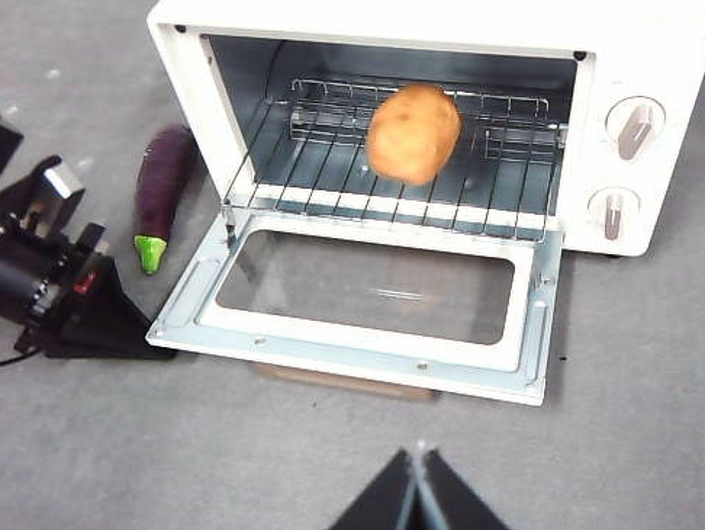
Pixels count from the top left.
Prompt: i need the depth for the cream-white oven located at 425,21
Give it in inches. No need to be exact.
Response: approximately 16 inches

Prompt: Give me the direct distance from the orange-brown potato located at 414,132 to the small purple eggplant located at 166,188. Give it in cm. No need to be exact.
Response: approximately 27 centimetres

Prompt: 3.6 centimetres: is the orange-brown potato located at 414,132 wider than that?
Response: yes

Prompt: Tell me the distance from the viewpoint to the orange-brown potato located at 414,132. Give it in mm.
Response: approximately 464 millimetres

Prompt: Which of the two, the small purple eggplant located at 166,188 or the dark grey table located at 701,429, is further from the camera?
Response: the small purple eggplant

